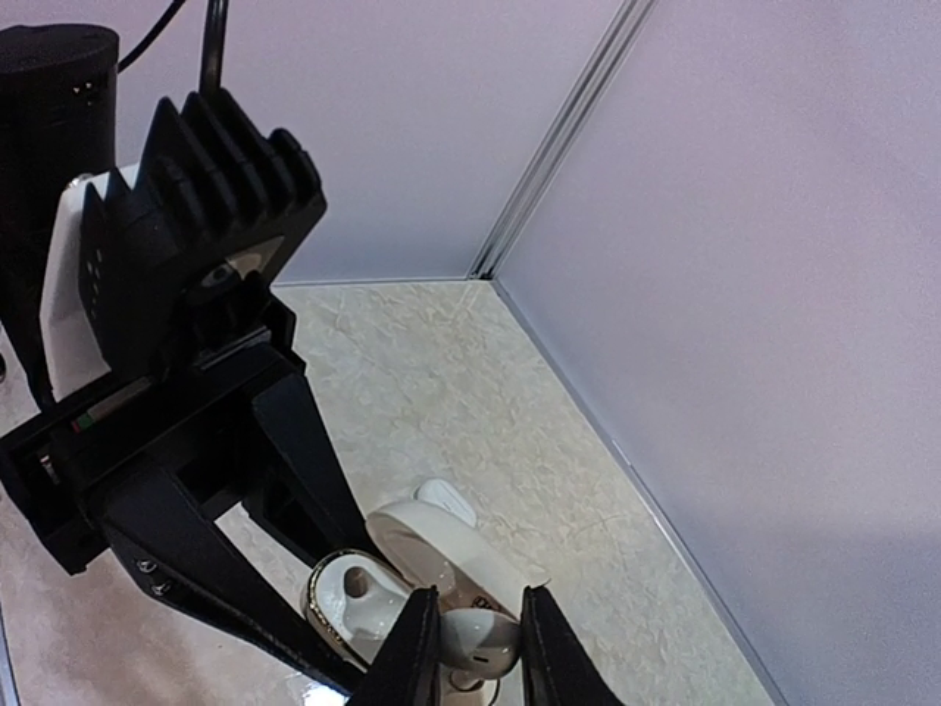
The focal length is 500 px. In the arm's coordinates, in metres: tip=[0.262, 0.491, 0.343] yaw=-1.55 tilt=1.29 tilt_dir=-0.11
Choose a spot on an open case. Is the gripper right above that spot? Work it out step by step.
Open case: pixel (355, 593)
Where the gripper would land: (478, 609)
Error right in the image ≈ -0.022 m
Error up in the image ≈ 0.006 m
Image right, in the arm's axes = (cos(yaw), sin(yaw)) = (cos(-1.55), sin(-1.55)) = (0.021, -1.000)
Image up, in the arm's axes = (-sin(yaw), cos(yaw)) = (1.000, 0.021)
Move = error right × image right + error up × image up = -0.022 × (0.021, -1.000) + 0.006 × (1.000, 0.021) = (0.006, 0.022) m
Goal = tip + move = (0.262, 0.491) + (0.006, 0.022) = (0.268, 0.513) m
Distance to move = √(0.006² + 0.022²) = 0.023 m
Lined up (within 0.02 m)? 0.023 ≥ 0.02, so no
